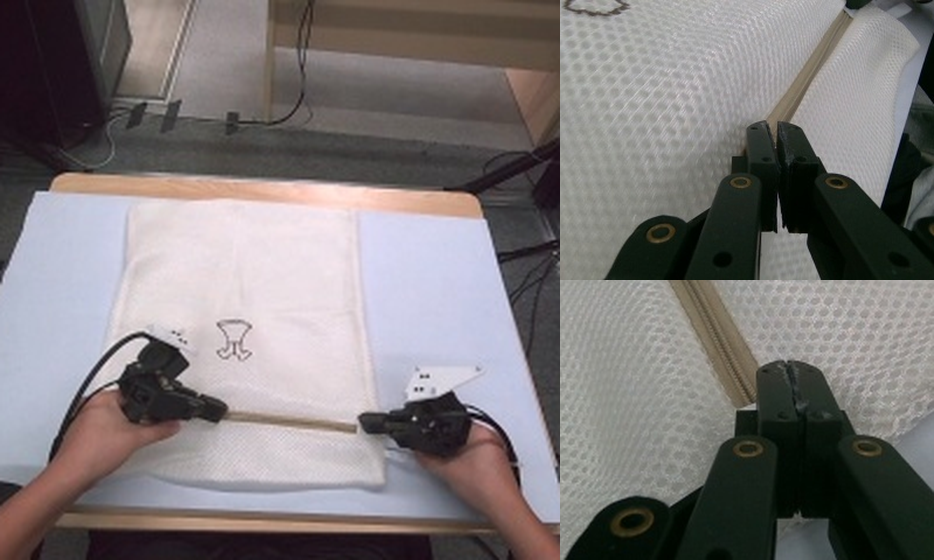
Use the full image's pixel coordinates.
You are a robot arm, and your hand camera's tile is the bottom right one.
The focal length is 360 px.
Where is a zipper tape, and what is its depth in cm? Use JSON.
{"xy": [689, 284], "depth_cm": 13.5}
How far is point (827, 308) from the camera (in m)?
0.111
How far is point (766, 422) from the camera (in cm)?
7.5
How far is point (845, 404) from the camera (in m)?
0.094
